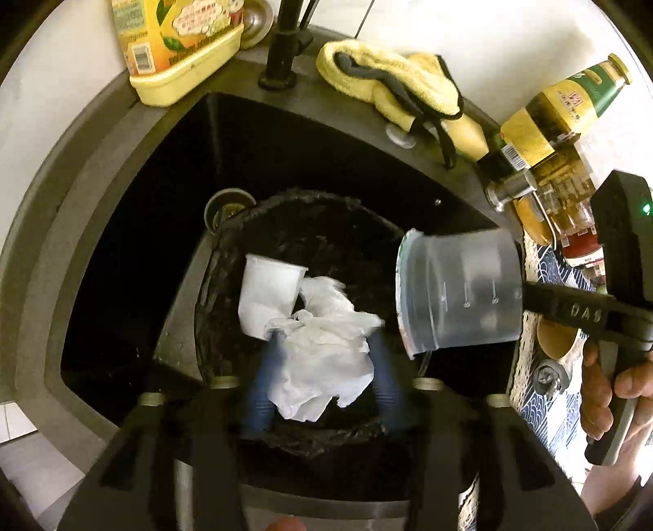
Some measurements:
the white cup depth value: 26.1 cm
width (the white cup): 6.0 cm
